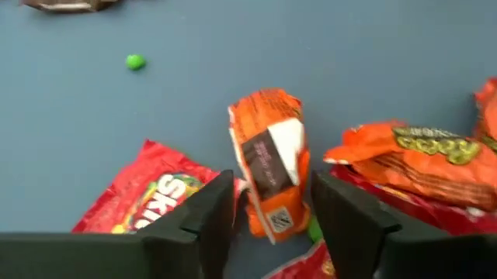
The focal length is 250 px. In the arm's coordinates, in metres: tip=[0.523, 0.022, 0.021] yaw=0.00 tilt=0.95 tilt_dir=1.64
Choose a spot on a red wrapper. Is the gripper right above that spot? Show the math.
Red wrapper: at (152, 185)
Where the gripper would land: (273, 185)
Offset right in the image: about -0.062 m
Offset up in the image: about 0.009 m
Image right, in the arm's axes = (cos(yaw), sin(yaw)) = (cos(0.00), sin(0.00)) = (1.000, 0.000)
Image up, in the arm's axes = (-sin(yaw), cos(yaw)) = (0.000, 1.000)
Move = offset right * image right + offset up * image up = -0.062 * (1.000, 0.000) + 0.009 * (0.000, 1.000) = (-0.062, 0.009) m
Target = tip + move = (0.523, 0.022) + (-0.062, 0.009) = (0.461, 0.031) m
Distance to move = sqrt((-0.062)^2 + 0.009^2) = 0.063 m
Lined up (within 0.02 m)? 0.063 >= 0.02, so no
